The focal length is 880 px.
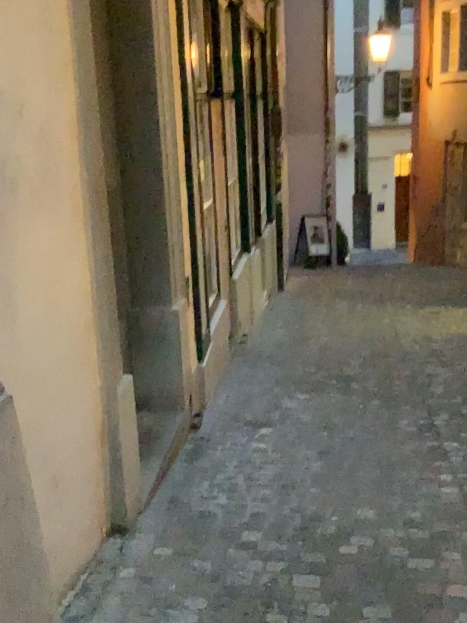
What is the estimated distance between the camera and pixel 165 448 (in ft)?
14.3

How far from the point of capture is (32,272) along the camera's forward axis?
2.61 m

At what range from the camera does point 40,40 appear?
269 centimetres

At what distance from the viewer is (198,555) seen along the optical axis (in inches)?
124

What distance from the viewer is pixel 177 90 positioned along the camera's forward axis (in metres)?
4.79

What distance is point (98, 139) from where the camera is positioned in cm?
331

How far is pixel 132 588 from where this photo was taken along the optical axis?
288 centimetres

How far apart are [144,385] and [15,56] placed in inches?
83.8

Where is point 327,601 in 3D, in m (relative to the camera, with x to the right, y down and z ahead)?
(0.30, 0.95, 2.80)

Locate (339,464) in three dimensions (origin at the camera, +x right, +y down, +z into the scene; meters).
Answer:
(0.51, 0.74, 4.19)

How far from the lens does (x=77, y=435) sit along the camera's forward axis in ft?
9.95

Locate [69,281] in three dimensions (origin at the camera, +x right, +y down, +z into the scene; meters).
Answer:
(-0.55, -0.10, 2.98)

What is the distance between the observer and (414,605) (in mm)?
2769
